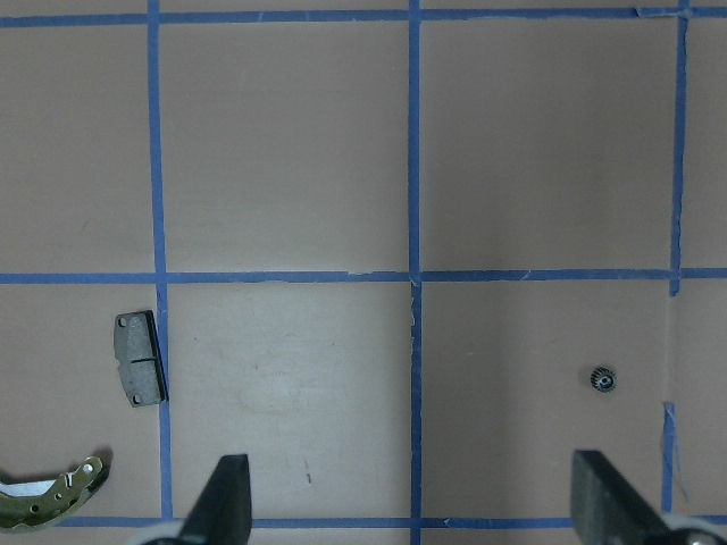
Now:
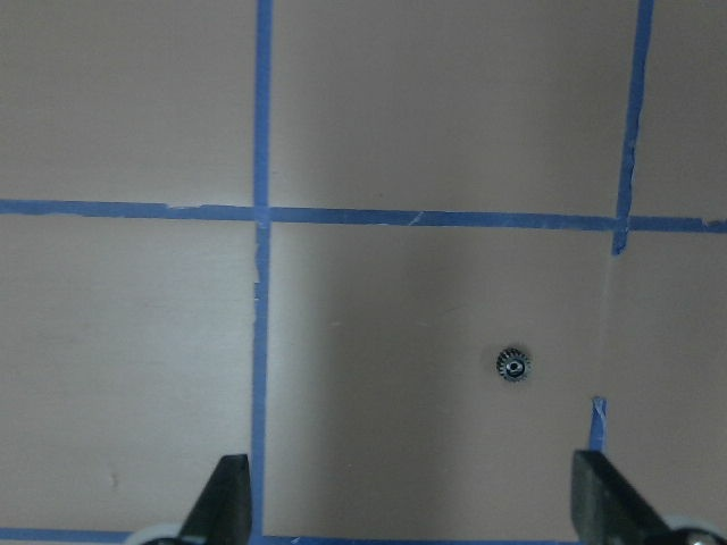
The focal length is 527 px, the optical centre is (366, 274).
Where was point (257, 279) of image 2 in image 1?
[413, 323]
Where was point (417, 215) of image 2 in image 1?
[526, 273]
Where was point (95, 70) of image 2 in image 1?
[300, 183]
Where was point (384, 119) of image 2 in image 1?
[501, 207]
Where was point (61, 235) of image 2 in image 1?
[274, 297]
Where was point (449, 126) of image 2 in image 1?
[546, 210]
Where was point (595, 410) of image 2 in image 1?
[666, 412]
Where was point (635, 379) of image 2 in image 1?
[694, 388]
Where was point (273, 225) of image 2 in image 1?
[423, 284]
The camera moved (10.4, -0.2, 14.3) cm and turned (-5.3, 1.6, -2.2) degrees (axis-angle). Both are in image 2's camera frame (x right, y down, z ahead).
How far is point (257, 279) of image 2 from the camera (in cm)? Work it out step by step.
Match in image 1: (413, 323)
Lens distortion: small
Without the rotation = (413, 323) rotated by (5.3, -1.6, 2.2) degrees = (397, 276)
Shift in x = 397 - 257 = 140 px
Pixels from centre = 397 - 366 = 31 px
Depth = (focal length * move right - pixels from centre * move ahead) / shift = (527 * 10.4 - 31 * 14.3) / 140 = (5480.8 - 443.3) / 140 = 5037.5 / 140 = 36.0 cm
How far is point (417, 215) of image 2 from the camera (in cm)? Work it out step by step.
Match in image 1: (526, 273)
Lens distortion: small
Without the rotation = (526, 273) rotated by (5.3, -1.6, 2.2) degrees = (511, 230)
Shift in x = 511 - 417 = 94 px
Pixels from centre = 511 - 366 = 145 px
Depth = (focal length * move right - pixels from centre * move ahead) / shift = (527 * 10.4 - 145 * 14.3) / 94 = (5480.8 - 2073.5) / 94 = 3407.3 / 94 = 36.2 cm
